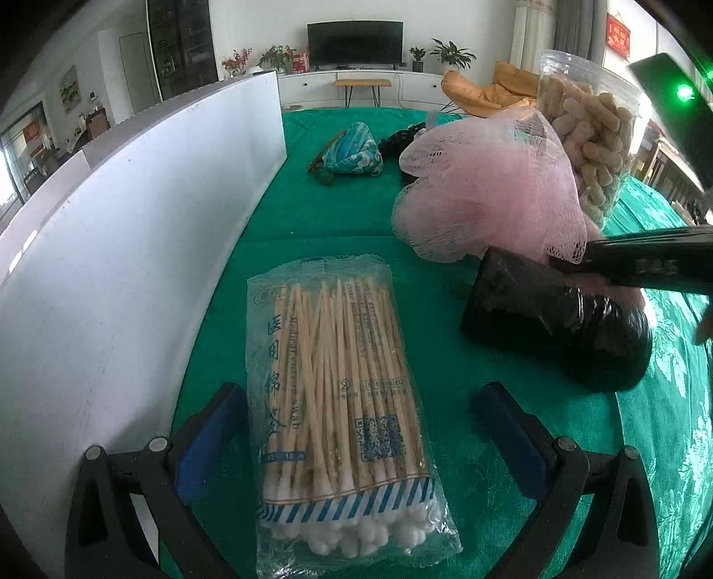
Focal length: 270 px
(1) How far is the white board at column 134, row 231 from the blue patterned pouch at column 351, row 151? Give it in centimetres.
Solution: 18.0 cm
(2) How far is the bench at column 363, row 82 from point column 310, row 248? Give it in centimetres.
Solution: 253.6 cm
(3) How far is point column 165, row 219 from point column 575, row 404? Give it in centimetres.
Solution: 22.3 cm
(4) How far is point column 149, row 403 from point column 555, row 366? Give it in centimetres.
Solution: 20.3 cm
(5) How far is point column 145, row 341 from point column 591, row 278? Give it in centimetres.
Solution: 21.6 cm
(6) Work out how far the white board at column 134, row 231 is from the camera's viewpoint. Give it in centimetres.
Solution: 8.0 cm
